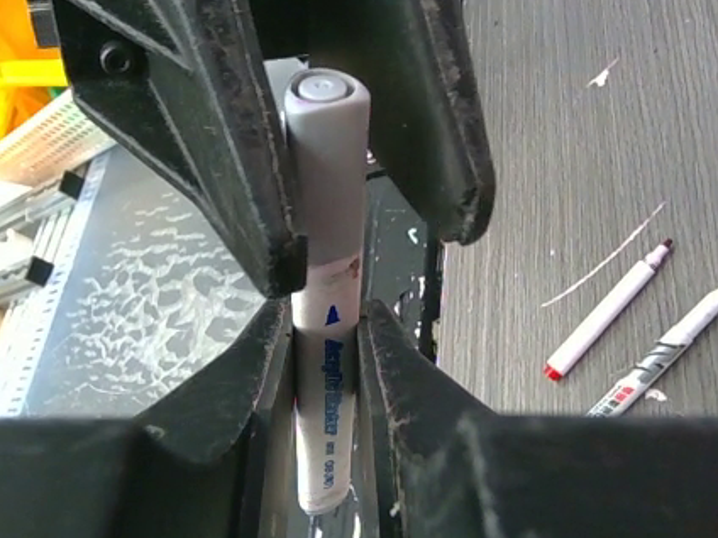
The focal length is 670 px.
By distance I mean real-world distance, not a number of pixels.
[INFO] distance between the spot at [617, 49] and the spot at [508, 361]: 196 mm.
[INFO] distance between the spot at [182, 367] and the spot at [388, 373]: 448 mm.
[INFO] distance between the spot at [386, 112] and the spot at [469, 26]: 406 mm.
